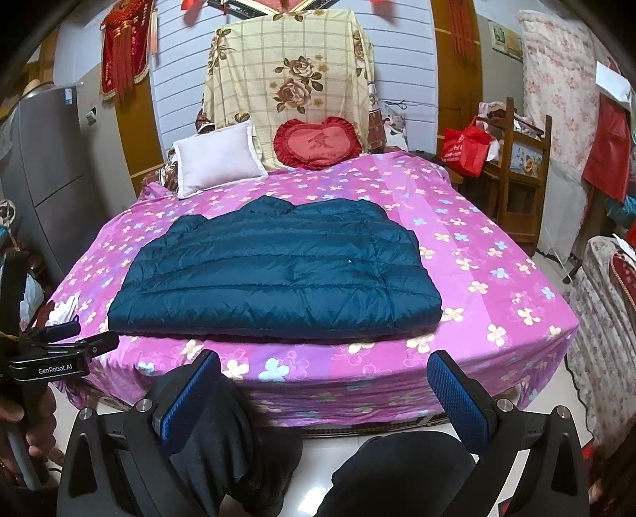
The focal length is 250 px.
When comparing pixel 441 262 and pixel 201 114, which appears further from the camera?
pixel 201 114

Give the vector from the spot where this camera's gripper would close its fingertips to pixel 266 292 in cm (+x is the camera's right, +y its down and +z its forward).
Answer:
(-6.9, -2.3, 17.3)

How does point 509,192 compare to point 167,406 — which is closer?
point 167,406

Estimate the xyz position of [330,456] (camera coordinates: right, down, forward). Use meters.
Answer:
(0.028, 0.491, 0.564)

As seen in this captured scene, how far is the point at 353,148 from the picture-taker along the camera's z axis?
117.3cm

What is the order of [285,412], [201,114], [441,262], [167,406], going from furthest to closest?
[201,114] > [441,262] > [285,412] > [167,406]

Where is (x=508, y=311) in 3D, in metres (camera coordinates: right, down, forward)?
(0.326, 0.050, 0.329)

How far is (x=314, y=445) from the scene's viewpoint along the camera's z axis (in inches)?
23.31

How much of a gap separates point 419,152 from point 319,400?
1.506 m

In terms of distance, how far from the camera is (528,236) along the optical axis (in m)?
1.030

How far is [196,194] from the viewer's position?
3.064ft

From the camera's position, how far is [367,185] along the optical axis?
2.702ft

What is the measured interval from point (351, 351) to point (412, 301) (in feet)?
0.333

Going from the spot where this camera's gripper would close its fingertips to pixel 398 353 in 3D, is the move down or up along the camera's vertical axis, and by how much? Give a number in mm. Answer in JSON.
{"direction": "down", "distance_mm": 57}

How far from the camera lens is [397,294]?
0.300 meters

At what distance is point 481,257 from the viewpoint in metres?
0.448

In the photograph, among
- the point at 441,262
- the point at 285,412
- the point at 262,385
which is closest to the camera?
the point at 262,385

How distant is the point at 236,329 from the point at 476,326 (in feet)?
1.141

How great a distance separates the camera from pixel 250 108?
1.029 m

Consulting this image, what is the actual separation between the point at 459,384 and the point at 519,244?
152.7cm

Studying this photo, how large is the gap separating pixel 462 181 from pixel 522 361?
1.142 meters

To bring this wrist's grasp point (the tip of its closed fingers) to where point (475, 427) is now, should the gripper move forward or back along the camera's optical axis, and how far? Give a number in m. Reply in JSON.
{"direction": "back", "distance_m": 0.069}

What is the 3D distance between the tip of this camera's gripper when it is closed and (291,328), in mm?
173

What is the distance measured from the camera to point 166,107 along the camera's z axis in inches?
40.42

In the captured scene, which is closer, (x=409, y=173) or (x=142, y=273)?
(x=142, y=273)

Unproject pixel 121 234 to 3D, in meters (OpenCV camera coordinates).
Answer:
(-0.775, -0.186, 0.713)

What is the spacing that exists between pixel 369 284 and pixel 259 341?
16.9 cm
